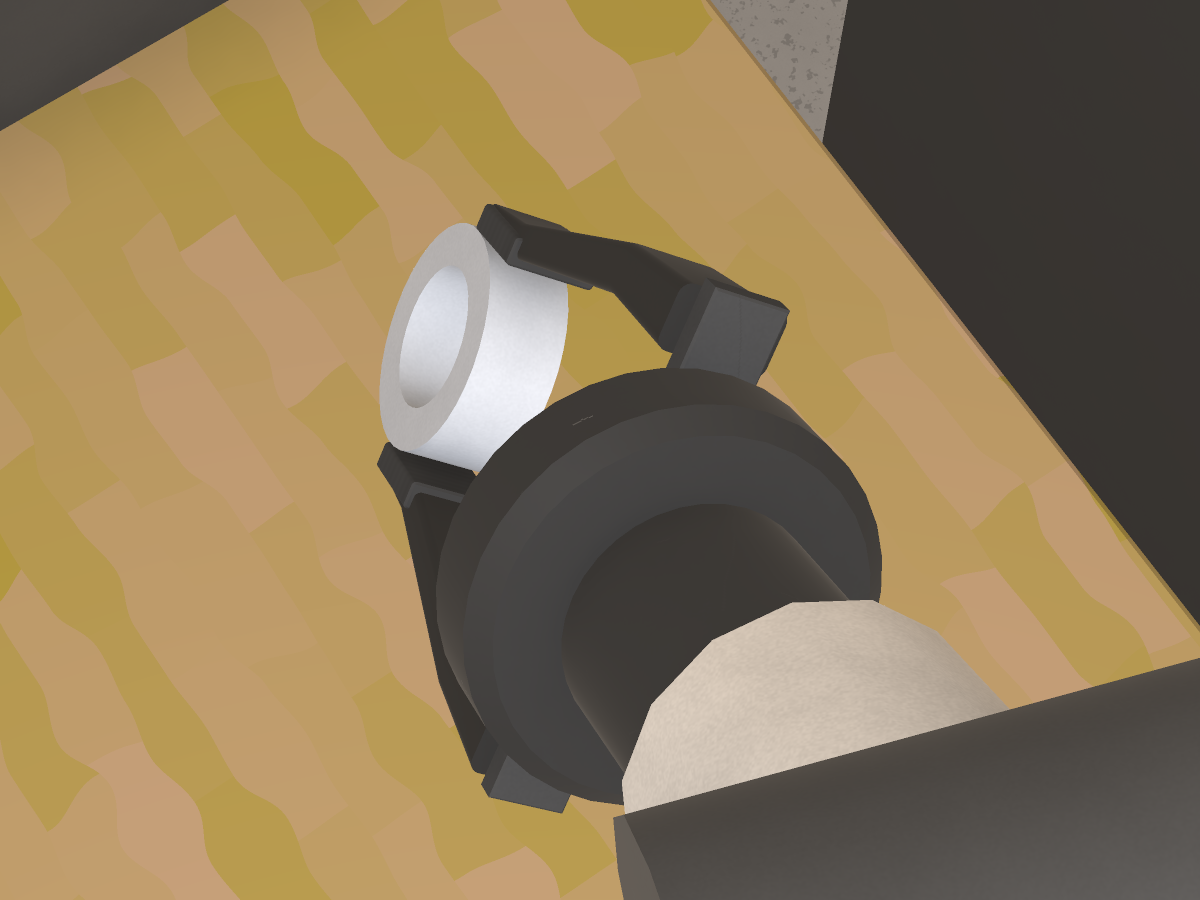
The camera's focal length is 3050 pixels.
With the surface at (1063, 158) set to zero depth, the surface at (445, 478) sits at -57 cm.
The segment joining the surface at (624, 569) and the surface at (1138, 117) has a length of 66 cm.
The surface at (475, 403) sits 64 cm from the camera.
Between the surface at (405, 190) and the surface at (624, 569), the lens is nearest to the surface at (624, 569).
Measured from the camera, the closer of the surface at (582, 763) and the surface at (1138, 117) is the surface at (582, 763).
